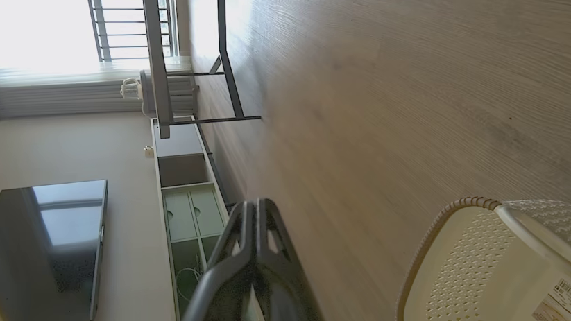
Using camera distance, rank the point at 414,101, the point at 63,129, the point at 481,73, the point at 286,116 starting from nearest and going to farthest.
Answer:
1. the point at 481,73
2. the point at 414,101
3. the point at 286,116
4. the point at 63,129

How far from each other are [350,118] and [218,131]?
1677mm

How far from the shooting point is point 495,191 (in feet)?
1.706

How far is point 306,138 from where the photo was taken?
1.113m

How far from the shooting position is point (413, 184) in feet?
2.231

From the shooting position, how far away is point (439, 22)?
1.884ft

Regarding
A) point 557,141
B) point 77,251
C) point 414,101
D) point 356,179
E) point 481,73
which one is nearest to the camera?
point 557,141

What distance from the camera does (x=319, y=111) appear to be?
1007 mm

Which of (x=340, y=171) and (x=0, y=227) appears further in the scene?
(x=0, y=227)

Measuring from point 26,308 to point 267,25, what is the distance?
5.391 feet

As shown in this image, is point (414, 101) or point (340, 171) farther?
point (340, 171)

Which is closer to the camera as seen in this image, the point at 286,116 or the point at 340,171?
the point at 340,171

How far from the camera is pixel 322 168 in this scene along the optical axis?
3.397 ft

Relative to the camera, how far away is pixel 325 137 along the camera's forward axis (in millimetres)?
1002

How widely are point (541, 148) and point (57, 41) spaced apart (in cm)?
376.0

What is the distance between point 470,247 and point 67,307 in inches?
67.68

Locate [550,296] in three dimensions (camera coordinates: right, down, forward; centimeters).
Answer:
(32.5, 16.7, 44.6)

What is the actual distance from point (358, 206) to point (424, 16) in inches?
18.14

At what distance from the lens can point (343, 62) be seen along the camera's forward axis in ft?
2.822

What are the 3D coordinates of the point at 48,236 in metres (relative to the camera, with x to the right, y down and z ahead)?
(-1.319, 0.426, 1.793)

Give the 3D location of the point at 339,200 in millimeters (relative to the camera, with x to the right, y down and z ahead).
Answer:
(147, 111, 970)

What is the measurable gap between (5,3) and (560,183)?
3904 millimetres

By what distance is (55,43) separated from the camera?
303.3 centimetres
